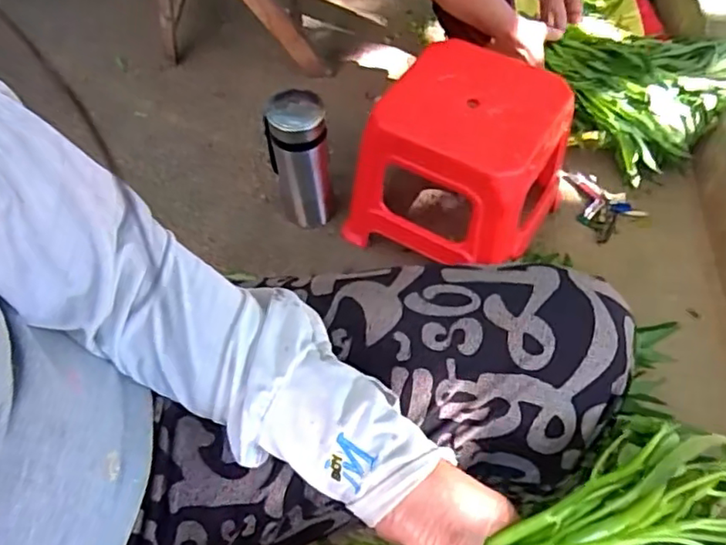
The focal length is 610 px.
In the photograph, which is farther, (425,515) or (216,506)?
(216,506)

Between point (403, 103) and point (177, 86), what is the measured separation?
55.4 cm

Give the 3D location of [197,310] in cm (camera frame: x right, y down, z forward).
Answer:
(-9.7, 2.2, 35.9)

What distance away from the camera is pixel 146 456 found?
359mm

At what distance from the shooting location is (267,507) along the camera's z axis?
1.296ft

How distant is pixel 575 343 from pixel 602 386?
0.111 ft

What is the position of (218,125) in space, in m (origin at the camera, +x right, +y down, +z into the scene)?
(-0.267, -0.272, 1.135)

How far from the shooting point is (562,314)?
39.9 cm

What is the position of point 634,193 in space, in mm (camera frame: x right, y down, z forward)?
(462, -135, 1044)

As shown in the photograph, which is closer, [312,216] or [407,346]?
[407,346]

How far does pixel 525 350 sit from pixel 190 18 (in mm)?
1195

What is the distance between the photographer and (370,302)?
1.350 ft

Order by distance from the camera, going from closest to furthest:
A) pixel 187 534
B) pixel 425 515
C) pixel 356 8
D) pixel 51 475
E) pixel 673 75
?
pixel 51 475
pixel 425 515
pixel 187 534
pixel 673 75
pixel 356 8

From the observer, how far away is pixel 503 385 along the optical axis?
0.385 m

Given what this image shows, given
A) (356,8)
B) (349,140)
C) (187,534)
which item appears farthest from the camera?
(356,8)

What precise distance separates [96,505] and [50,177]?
167 mm

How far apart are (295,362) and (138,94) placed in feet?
3.316

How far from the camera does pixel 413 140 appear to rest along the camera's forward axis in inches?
31.17

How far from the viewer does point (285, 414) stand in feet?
1.179

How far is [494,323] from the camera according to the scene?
0.393 metres

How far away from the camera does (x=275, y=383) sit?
350 millimetres

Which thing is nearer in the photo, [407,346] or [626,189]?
[407,346]

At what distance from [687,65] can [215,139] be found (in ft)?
2.700
